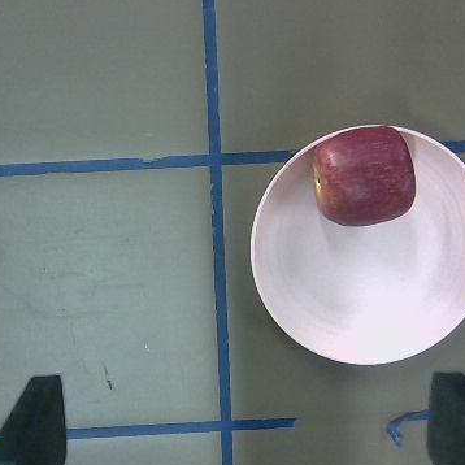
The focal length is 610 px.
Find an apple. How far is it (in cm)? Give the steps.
Position in the image: (363, 166)
Edges: (315, 180), (413, 172)
Size in pixels = sqrt((413 - 315)^2 + (180 - 172)^2) = 98 px
Physical size: about 7.0 cm
Distance from the camera = focal length * physical size / size in pixels = 610 * 7.0 / 98 = 43.6 cm
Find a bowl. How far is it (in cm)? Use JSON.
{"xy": [370, 295], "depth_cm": 52.5}
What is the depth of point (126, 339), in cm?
53.4
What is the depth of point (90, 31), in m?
0.495
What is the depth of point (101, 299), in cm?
52.9
